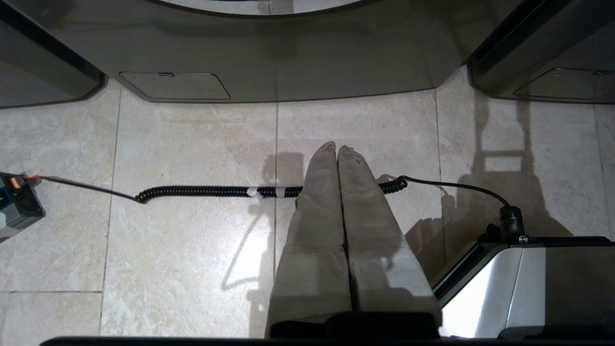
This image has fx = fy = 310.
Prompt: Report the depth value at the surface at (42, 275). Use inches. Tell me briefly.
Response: Looks like 24.5 in.

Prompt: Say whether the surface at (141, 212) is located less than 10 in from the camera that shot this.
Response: Nope

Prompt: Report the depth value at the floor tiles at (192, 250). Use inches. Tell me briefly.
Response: 24.5 in, roughly.

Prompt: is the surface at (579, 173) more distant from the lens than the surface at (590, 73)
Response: Yep

